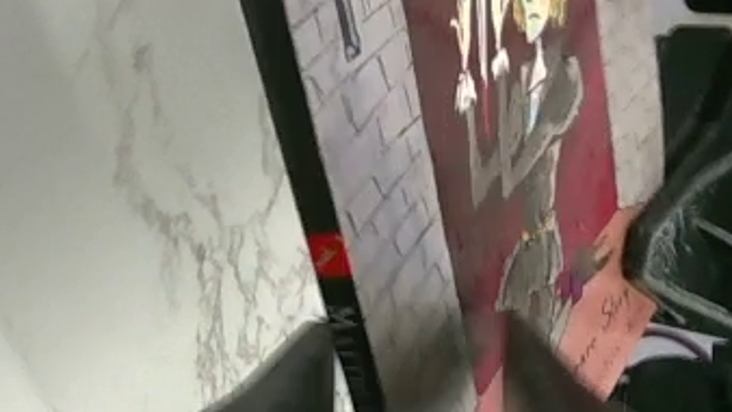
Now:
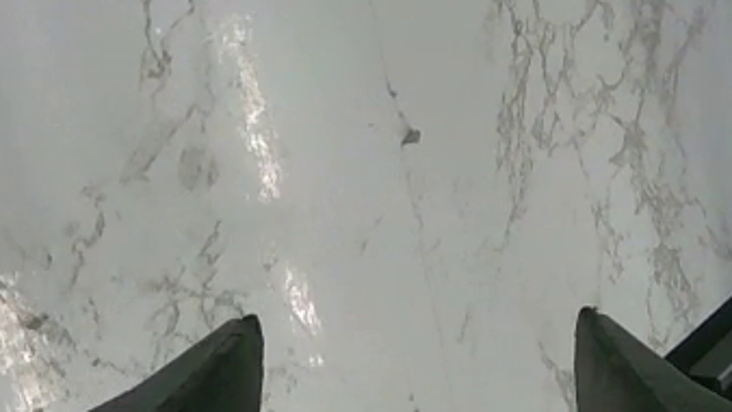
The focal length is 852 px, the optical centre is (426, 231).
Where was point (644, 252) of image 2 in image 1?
hidden
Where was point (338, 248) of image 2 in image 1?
out of view
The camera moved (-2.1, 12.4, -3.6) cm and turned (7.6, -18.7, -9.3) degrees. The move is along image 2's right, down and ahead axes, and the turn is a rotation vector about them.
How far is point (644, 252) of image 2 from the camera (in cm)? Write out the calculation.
Same point in image 1: hidden, so can't triangulate
Depth ~ 41.9 cm
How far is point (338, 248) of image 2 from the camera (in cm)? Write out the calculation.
Same point in image 1: out of view, so can't triangulate
Depth ~ 27.8 cm
